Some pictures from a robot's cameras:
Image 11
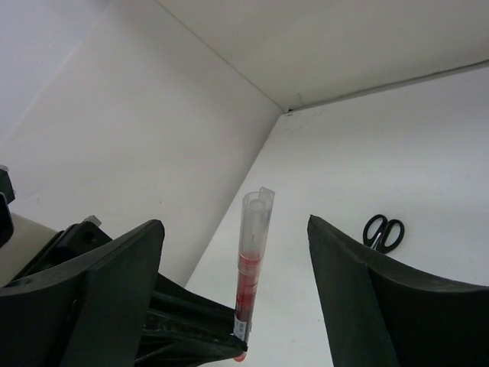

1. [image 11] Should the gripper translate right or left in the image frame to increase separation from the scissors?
Left.
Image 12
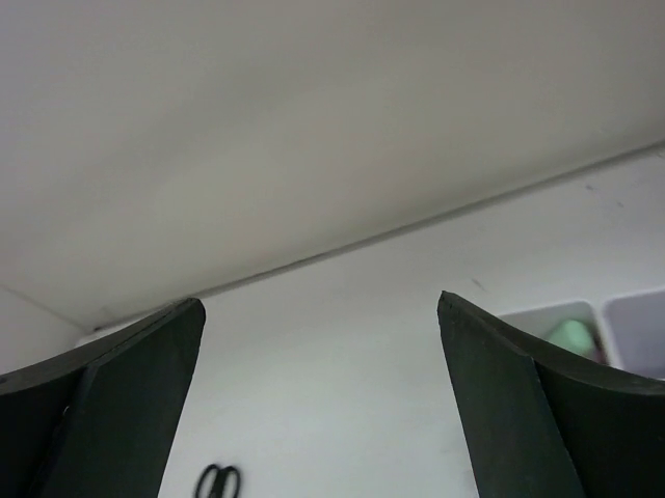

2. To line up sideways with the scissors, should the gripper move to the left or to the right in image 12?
Left.
